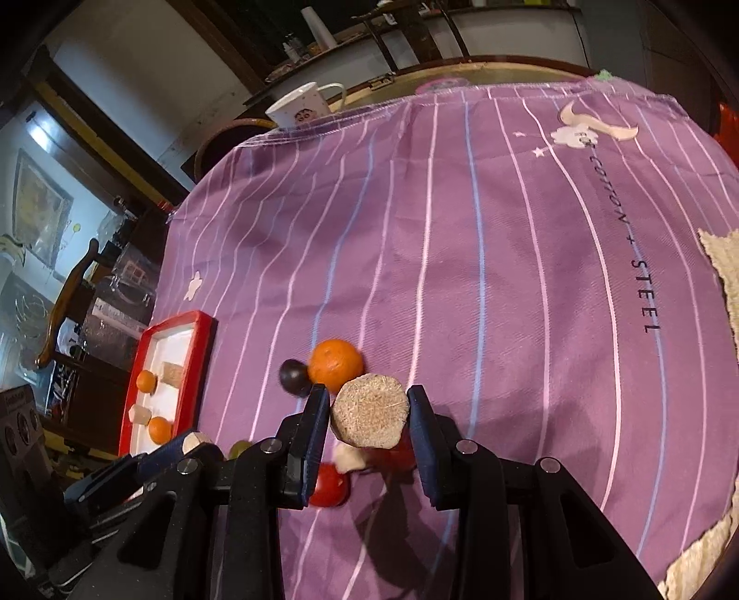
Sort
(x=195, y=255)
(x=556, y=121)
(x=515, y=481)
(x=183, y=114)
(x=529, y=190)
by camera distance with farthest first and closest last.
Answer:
(x=183, y=114)
(x=195, y=255)
(x=556, y=121)
(x=529, y=190)
(x=515, y=481)

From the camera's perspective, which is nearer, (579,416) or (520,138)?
(579,416)

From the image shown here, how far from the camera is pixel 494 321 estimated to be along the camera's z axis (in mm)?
168

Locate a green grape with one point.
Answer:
[240, 448]

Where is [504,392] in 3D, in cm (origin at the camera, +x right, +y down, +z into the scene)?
(8.1, 4.2, 14.6)

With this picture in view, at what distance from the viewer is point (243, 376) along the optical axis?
249 mm

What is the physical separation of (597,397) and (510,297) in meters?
0.087

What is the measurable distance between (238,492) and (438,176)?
0.280 meters

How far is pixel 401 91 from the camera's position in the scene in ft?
1.472

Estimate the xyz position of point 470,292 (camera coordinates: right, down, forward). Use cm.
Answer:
(7.3, -1.8, 18.5)

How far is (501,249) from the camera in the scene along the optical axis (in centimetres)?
18.7

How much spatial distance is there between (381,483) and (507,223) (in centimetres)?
20.6

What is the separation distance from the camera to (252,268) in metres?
0.314

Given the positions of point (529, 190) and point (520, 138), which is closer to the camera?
point (529, 190)

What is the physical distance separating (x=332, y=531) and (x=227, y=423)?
5.62 inches

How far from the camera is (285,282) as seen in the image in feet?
0.903

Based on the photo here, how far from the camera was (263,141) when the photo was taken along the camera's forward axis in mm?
406

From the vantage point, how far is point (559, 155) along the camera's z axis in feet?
0.608
